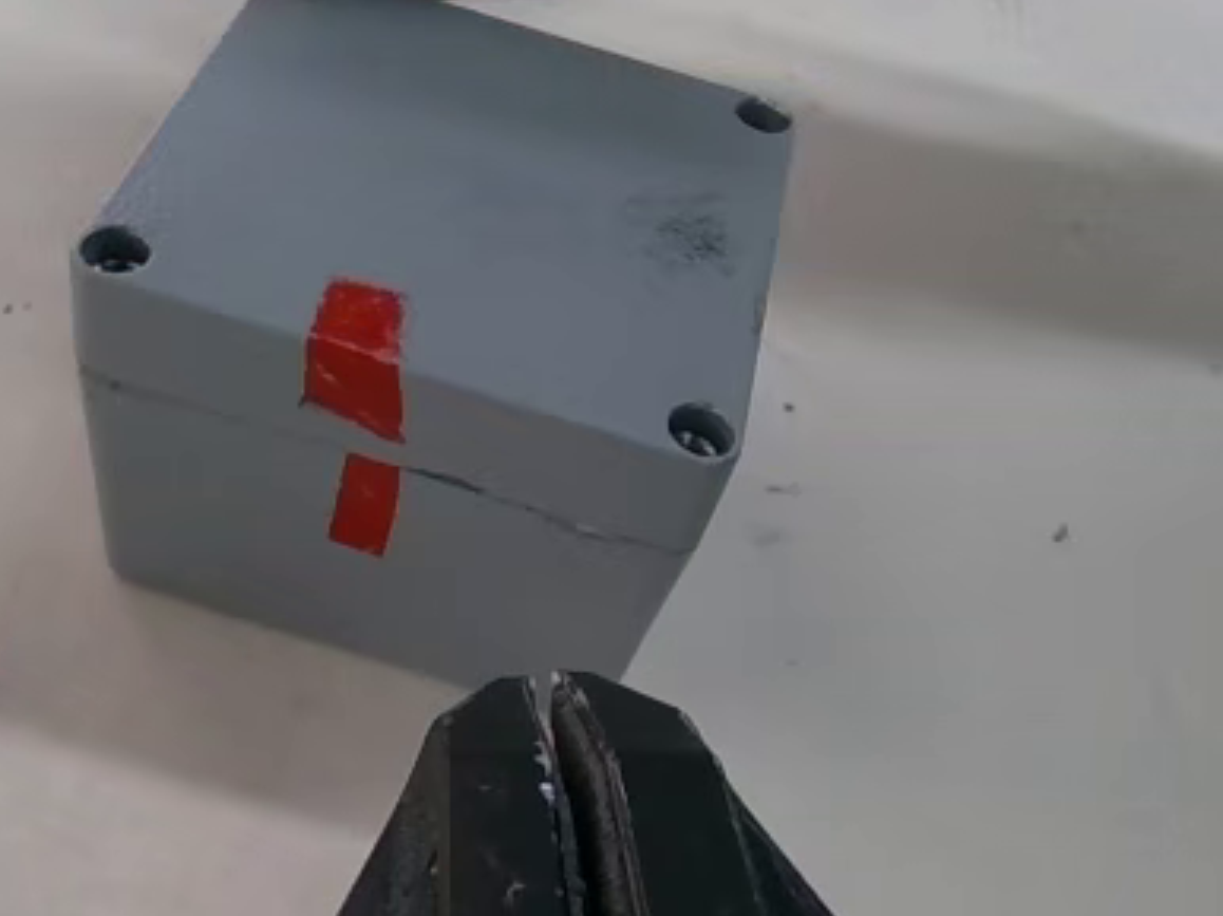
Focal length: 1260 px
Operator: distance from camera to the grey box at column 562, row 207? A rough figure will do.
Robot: Approximately 6 inches.
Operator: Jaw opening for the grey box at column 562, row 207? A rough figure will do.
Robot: Approximately 3 inches.
